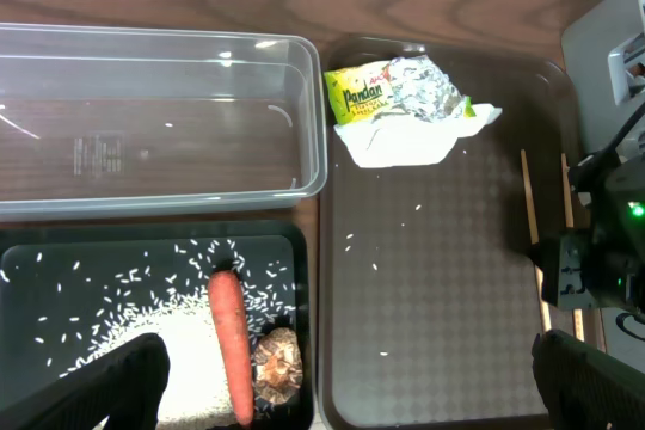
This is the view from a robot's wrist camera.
- Please report the distance between the fingertips and the carrot.
- 10.3 inches.
- left or right for the black tray at pixel [429, 318]
- Right.
- Determine the axial distance between the fingertips and the black tray at pixel [429, 318].
- 9.2 inches.
